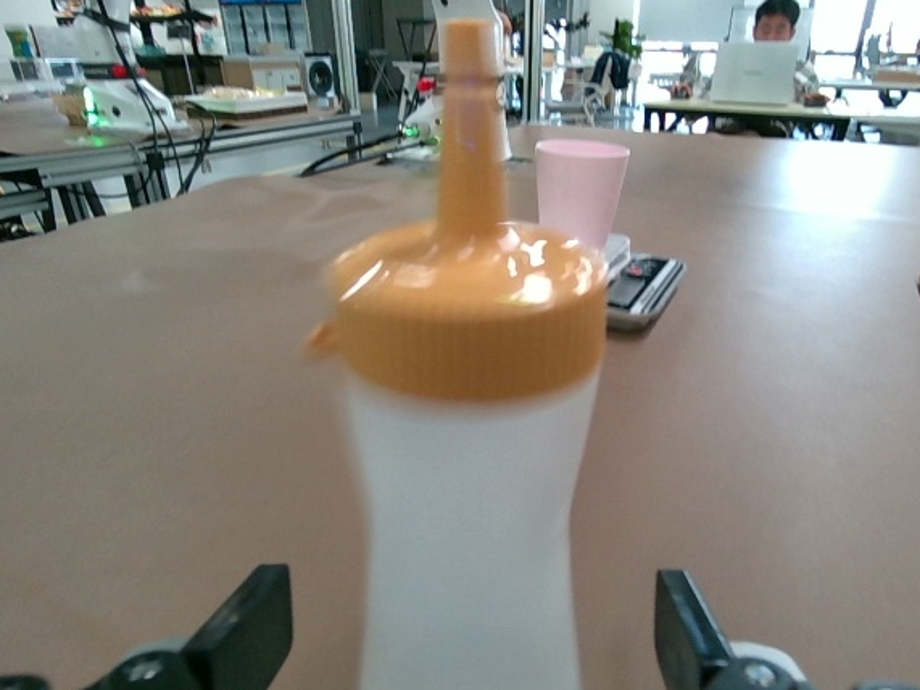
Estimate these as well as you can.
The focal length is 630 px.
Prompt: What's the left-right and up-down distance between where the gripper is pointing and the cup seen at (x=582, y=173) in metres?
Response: In the plane normal to the approach direction, the tool must move to align with the cup seen at (x=582, y=173) by 0.063 metres right and 0.161 metres up.

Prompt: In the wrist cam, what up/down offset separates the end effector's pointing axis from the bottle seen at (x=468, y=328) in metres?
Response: Measured in the wrist cam image, the bottle seen at (x=468, y=328)'s vertical distance from the end effector's aim line is 0.072 metres up.

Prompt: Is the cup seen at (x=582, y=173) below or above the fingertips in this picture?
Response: In the picture, the cup seen at (x=582, y=173) is above the fingertips.

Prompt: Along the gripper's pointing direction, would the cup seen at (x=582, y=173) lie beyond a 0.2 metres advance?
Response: Yes.

